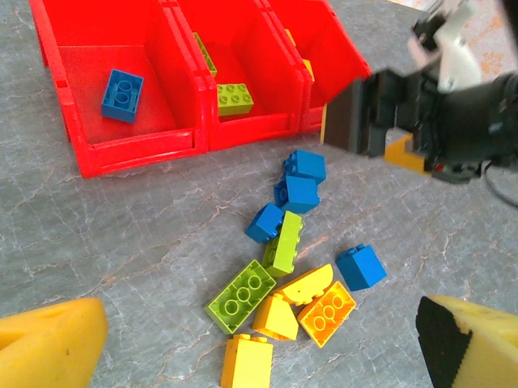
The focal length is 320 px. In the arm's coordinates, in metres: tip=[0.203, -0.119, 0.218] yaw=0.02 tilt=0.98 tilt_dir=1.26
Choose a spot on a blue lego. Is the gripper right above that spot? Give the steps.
Blue lego: at (123, 94)
Where the gripper would land: (154, 336)
Offset right in the picture: about -0.064 m
Offset up in the picture: about 0.225 m
Picture right, in the arm's axes = (cos(yaw), sin(yaw)) = (cos(0.02), sin(0.02)) = (1.000, 0.020)
Picture up, in the arm's axes = (-sin(yaw), cos(yaw)) = (-0.020, 1.000)
Move = offset right * picture right + offset up * picture up = -0.064 * (1.000, 0.020) + 0.225 * (-0.020, 1.000) = (-0.069, 0.224) m
Target = tip + move = (0.203, -0.119) + (-0.069, 0.224) = (0.134, 0.105) m
Length of the move = sqrt((-0.069)^2 + 0.224^2) = 0.234 m
Lined up (within 0.02 m)? 0.234 >= 0.02, so no
